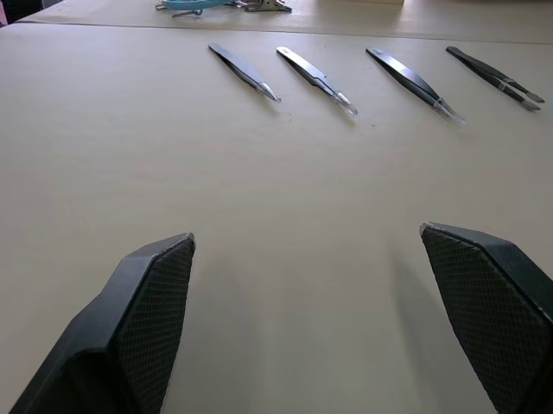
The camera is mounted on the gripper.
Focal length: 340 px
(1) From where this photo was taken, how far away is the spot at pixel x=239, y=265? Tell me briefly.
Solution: I'd say 0.120 m.
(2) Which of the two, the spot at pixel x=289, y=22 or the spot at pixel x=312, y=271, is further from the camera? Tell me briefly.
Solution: The spot at pixel x=289, y=22 is the more distant one.
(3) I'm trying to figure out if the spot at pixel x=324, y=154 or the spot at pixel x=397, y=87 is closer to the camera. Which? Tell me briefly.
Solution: The spot at pixel x=324, y=154.
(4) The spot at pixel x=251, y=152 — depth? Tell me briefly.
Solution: I'd estimate 0.174 m.
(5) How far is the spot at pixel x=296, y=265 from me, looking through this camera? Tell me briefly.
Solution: 0.121 m.
